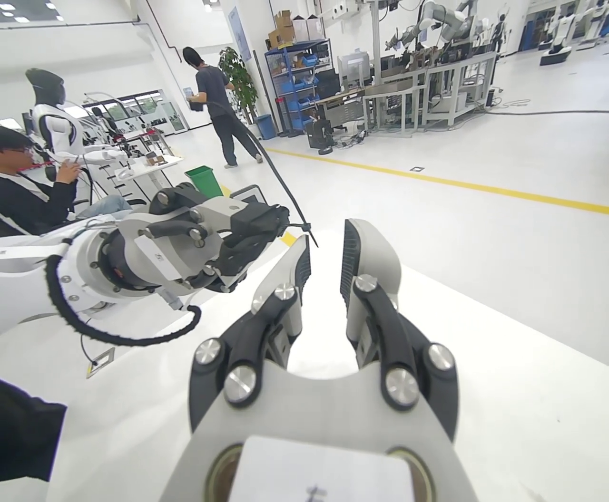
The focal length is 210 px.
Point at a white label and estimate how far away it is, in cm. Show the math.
Location: (276, 469)
Edge pixels: (237, 468), (408, 468)
Apparent size = 408 - 237 = 171 px
Physical size ≈ 3.5 cm
Distance = focal length × physical size / apparent size = 210 × 3.5 / 171 = 4.3 cm
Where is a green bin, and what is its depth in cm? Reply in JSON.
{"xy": [201, 177], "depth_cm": 226.8}
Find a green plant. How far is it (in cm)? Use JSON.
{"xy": [231, 63], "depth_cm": 437.8}
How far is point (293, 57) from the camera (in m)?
4.237
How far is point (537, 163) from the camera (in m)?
1.921
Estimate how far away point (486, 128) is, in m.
2.899
